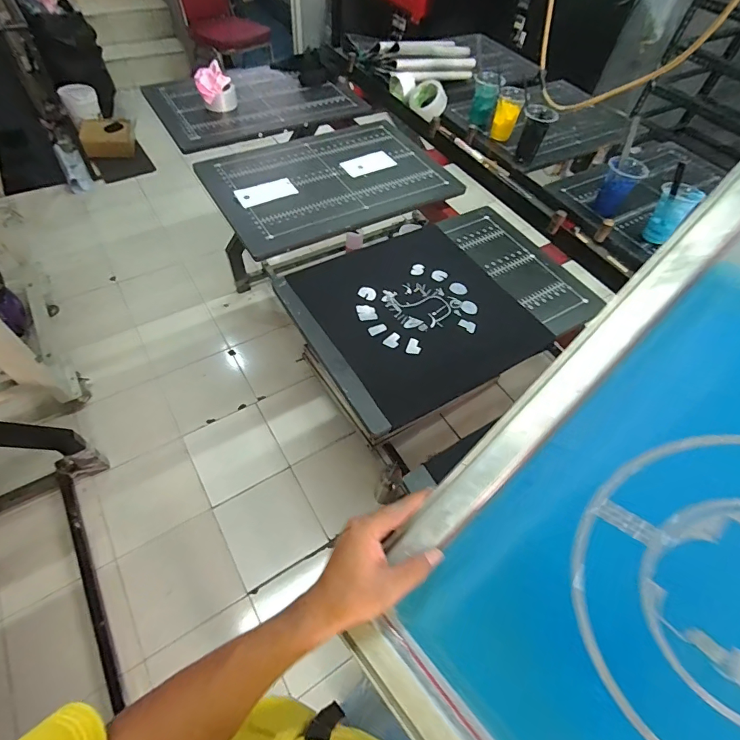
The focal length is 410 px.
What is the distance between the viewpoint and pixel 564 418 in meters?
0.386

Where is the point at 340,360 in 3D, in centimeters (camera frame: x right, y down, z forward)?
(-5.5, -1.7, 75.3)

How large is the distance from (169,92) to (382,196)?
0.817 metres

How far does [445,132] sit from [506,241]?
501 mm

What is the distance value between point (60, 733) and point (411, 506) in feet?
0.996

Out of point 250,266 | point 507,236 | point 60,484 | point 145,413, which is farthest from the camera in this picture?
point 250,266

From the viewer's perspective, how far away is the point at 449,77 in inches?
56.12

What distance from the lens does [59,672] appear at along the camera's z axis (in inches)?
47.80

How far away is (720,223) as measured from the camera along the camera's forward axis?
38.2 centimetres

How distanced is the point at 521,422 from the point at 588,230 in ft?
2.786

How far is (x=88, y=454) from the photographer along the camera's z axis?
4.628ft

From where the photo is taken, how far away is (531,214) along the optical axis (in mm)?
1093

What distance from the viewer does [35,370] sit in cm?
141.3

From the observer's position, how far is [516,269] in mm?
944

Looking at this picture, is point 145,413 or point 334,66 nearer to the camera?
point 334,66

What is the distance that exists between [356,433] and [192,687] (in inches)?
48.48

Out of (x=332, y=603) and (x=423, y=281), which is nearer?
(x=332, y=603)

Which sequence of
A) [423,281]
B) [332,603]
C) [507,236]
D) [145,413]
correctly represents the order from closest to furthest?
[332,603]
[423,281]
[507,236]
[145,413]

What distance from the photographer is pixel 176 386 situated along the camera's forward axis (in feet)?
5.895

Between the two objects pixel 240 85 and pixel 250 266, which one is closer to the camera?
pixel 240 85

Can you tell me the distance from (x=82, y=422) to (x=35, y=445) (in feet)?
1.691

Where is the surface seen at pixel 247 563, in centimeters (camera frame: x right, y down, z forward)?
(-41.4, 65.4, 139.6)

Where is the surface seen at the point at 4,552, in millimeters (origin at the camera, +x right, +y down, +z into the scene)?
(-1230, 612, 1386)
